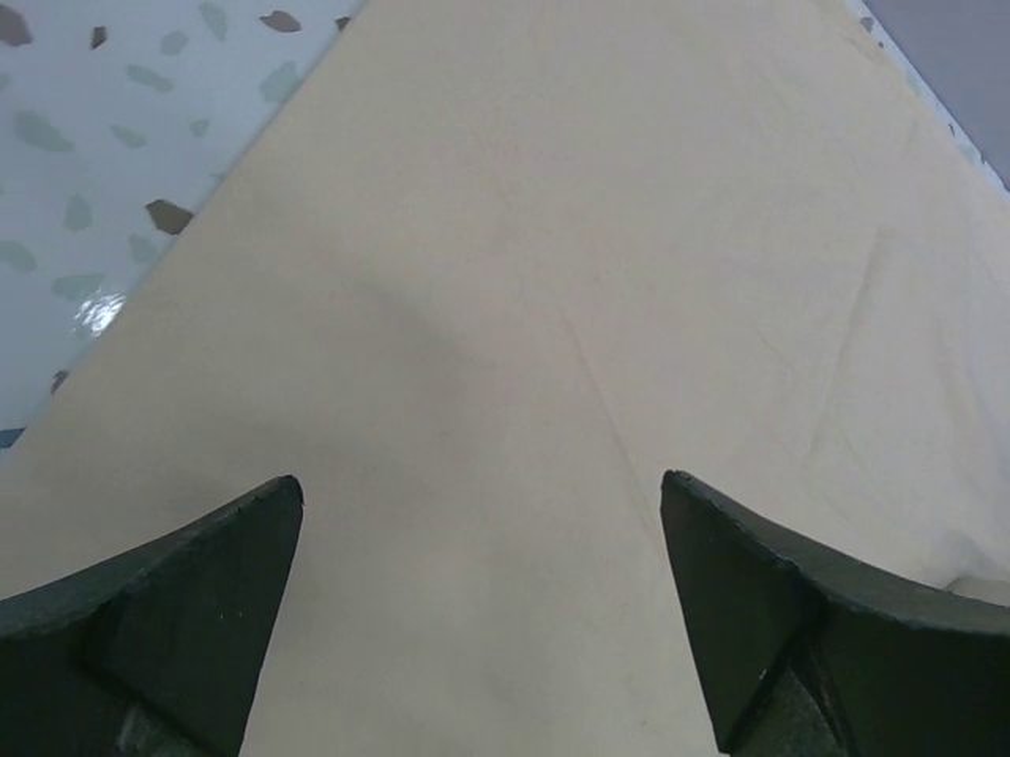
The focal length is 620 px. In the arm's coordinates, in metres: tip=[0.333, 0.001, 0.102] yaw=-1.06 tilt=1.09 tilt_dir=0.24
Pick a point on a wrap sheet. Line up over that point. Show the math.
Wrap sheet: at (545, 256)
Going straight down, the gripper lands at: (383, 489)
Error right in the picture ≈ 0.067 m
Error up in the picture ≈ 0.102 m
Picture right, in the arm's axes = (cos(yaw), sin(yaw)) = (cos(-1.06), sin(-1.06)) = (0.489, -0.872)
Picture up, in the arm's axes = (-sin(yaw), cos(yaw)) = (0.872, 0.489)
Move = error right × picture right + error up × picture up = 0.067 × (0.489, -0.872) + 0.102 × (0.872, 0.489) = (0.122, -0.009) m
New position = tip + move = (0.333, 0.001) + (0.122, -0.009) = (0.455, -0.008) m
Length of the move = √(0.122² + (-0.009)²) = 0.122 m
Lined up to begin with (within 0.02 m)? 0.122 ≥ 0.02, so no
